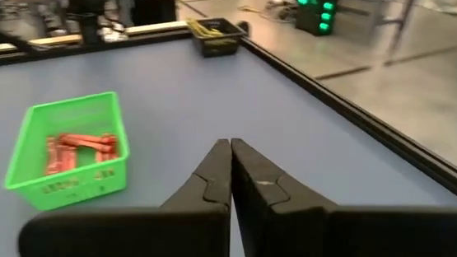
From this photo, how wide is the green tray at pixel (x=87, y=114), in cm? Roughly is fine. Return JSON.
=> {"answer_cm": 12}
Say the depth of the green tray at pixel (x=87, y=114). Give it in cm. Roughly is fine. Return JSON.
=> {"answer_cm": 38}
